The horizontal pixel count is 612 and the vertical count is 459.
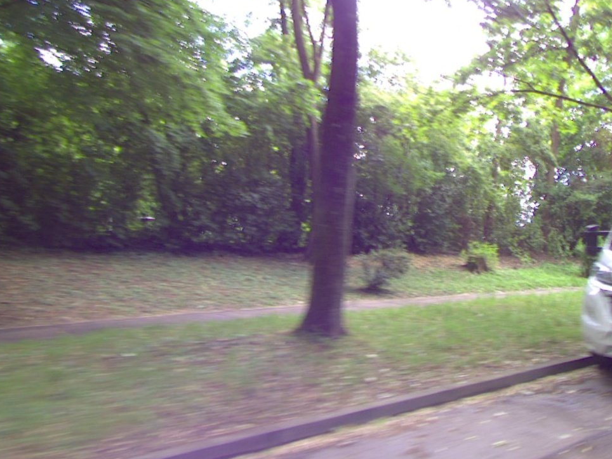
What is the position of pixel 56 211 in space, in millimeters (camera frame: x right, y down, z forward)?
(-6236, -429, 15802)

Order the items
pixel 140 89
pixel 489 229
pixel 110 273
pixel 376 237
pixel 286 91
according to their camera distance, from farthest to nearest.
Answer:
pixel 489 229, pixel 376 237, pixel 286 91, pixel 140 89, pixel 110 273

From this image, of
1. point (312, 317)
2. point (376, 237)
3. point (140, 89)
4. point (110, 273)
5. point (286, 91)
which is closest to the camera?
point (312, 317)

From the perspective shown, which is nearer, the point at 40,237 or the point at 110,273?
the point at 110,273

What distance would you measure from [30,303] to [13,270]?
77.5 inches

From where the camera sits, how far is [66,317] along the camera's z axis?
433 inches

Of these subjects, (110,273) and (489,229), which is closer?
(110,273)

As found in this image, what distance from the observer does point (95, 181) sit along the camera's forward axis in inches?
639

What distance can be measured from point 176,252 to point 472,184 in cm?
1042

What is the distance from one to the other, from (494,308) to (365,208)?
968cm

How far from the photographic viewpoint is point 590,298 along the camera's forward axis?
672 centimetres

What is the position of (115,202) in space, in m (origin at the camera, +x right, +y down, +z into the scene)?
(-5.07, -0.69, 16.82)

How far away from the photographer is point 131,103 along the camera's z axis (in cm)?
1793

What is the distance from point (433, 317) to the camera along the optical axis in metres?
9.64

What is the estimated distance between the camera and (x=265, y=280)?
50.6 feet

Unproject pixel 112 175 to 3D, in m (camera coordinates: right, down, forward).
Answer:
(-5.05, -1.36, 16.46)

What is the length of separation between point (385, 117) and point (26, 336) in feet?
39.6

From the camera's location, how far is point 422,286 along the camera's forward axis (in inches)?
672

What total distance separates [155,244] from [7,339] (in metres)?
8.92

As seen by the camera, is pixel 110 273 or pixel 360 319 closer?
pixel 360 319

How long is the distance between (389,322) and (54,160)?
11642 millimetres

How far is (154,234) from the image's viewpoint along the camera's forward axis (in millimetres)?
17902

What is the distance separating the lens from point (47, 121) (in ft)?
66.6
